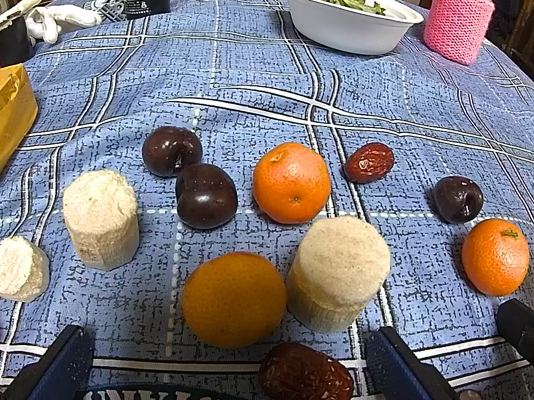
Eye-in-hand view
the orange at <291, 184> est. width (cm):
3.1
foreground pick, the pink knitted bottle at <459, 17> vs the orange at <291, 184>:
orange
